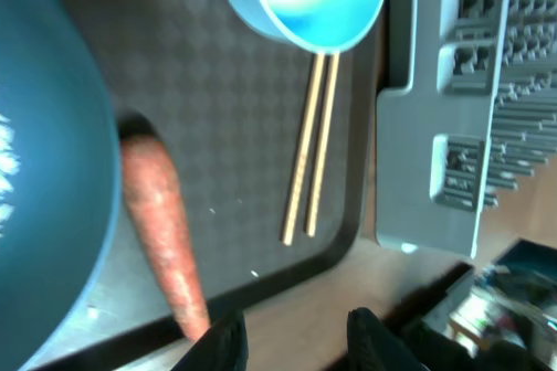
**Determine the axial distance between the fingertips and the black tray at [202, 77]. Tell me briefly.**
About 14.8 centimetres along the axis.

**Estimate the distance from the camera to the carrot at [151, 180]. Tell me briefly.**
17.9 centimetres from the camera.

**how much left or right till im lined up with the blue bowl at [323, 25]
Tell me briefly.**
Looks like 1.6 centimetres right.

**The black tray at [202, 77] — how much sideways and how much up or down to line up? Answer in a sentence.**
5.5 centimetres left and 4.4 centimetres up should do it.

**sideways and vertical correction to aim the gripper at the carrot? Reply in plain English.**
7.2 centimetres left and 0.2 centimetres up to line up with the carrot.

**Report the depth value at the blue bowl at [323, 25]. Tell me briefly.**
Estimated at 22.8 centimetres.

